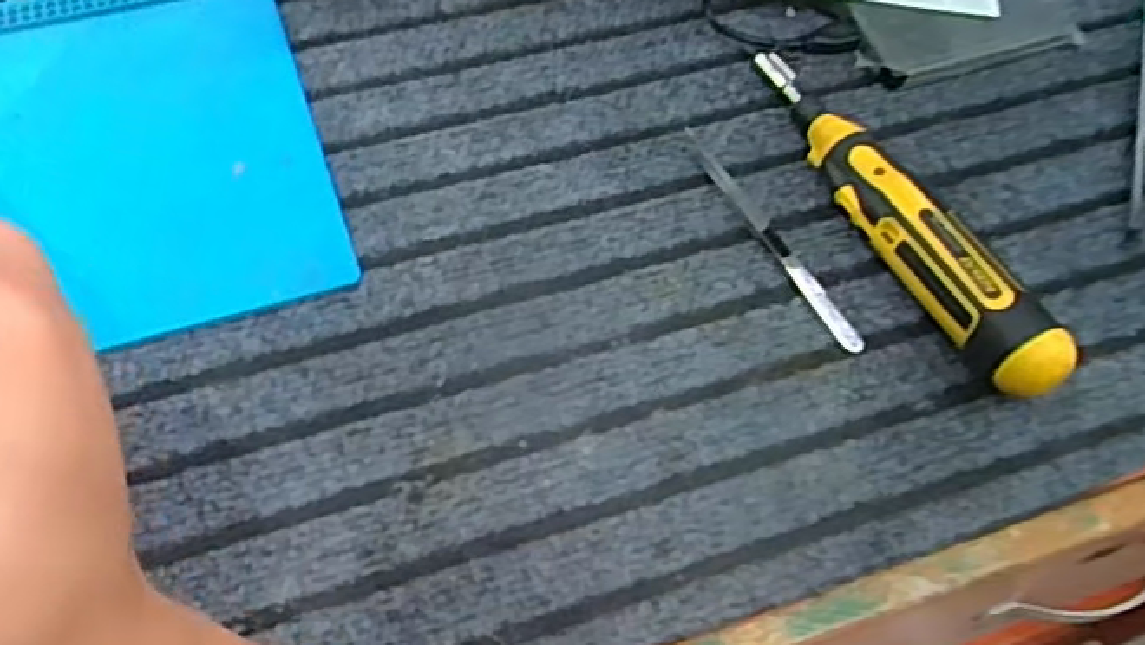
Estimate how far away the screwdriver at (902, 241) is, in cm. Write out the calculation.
Opposite edges: (752, 61), (1068, 379)
Actual span across the line of sight ≈ 20.6 cm
Span in the image = √((1068 − 752)² + (379 − 61)²) = 448 px
Focal length ≈ 1040 px
Depth = focal length × actual span / span in the image = 1040 × 20.6 / 448 = 47.8 cm
